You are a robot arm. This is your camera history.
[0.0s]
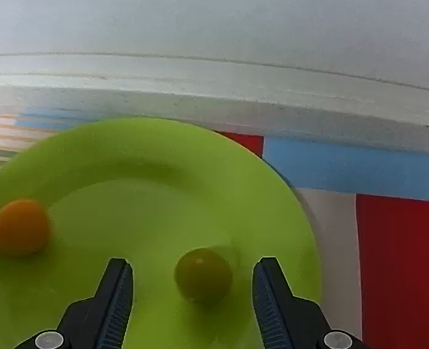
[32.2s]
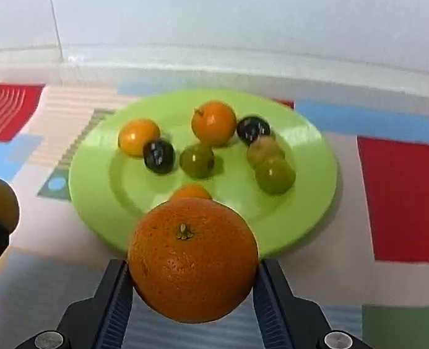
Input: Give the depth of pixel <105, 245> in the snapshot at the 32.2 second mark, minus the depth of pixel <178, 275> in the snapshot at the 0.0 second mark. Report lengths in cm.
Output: 7.8 centimetres
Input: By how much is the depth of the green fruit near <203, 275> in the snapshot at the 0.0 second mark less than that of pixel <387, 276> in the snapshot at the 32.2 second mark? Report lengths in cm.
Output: 6.0 centimetres
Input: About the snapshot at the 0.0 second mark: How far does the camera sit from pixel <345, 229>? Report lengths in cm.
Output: 22.9 centimetres
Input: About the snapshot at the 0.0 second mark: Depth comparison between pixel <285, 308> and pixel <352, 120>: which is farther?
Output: pixel <352, 120>
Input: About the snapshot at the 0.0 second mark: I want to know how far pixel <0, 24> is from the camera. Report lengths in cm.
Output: 23.7 centimetres
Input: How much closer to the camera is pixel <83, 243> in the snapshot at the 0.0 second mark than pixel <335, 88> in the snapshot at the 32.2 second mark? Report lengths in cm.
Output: 15.7 centimetres
